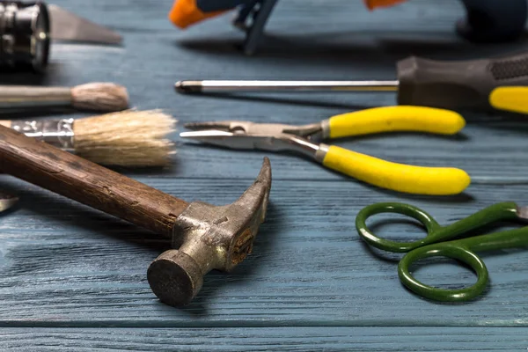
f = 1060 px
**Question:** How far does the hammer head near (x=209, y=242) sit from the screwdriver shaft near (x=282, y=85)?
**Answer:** 5.8 inches

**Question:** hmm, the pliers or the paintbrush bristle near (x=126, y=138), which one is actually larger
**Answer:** the pliers

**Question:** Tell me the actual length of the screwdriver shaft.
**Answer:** 4.2 inches

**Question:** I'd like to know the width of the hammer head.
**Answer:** 1.0 inches

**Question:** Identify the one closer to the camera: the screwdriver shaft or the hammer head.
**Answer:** the hammer head

